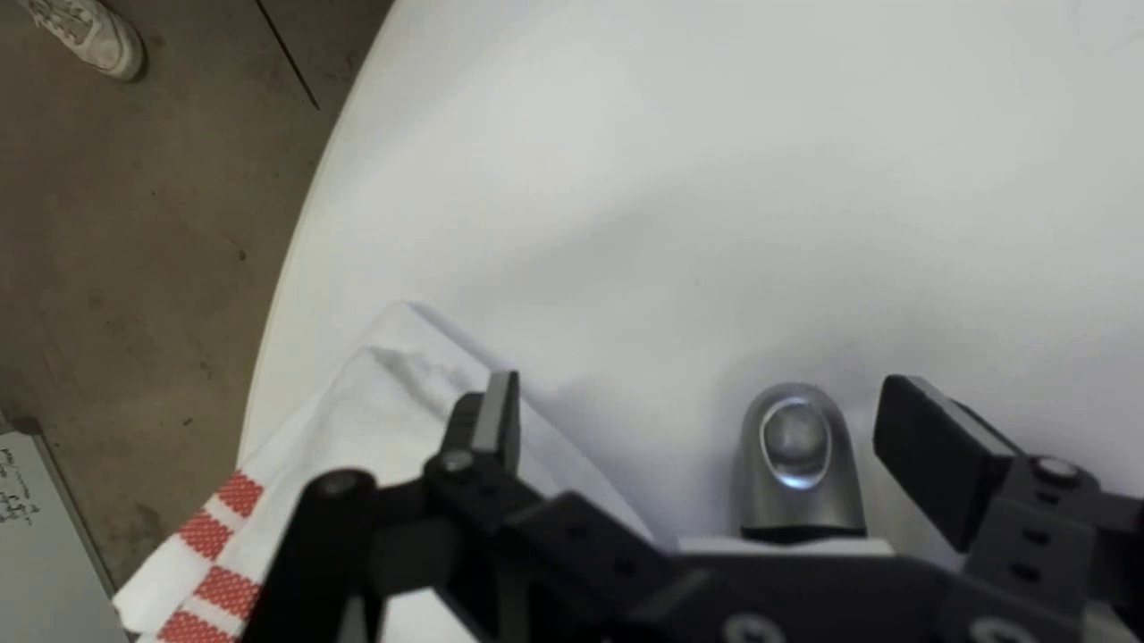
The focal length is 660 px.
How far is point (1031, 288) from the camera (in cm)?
16.5
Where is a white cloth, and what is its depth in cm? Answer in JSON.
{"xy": [376, 419], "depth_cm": 20.8}
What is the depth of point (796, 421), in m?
0.163
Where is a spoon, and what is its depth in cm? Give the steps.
Position in the image: (801, 505)
Edges: (734, 467), (853, 457)
Size in pixels = sqrt((853 - 734)^2 + (467 - 457)^2) = 119 px
Actual size: about 2.9 cm
Depth = focal length * actual size / size in pixels = 660 * 2.9 / 119 = 16.1 cm
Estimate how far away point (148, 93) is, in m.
1.175
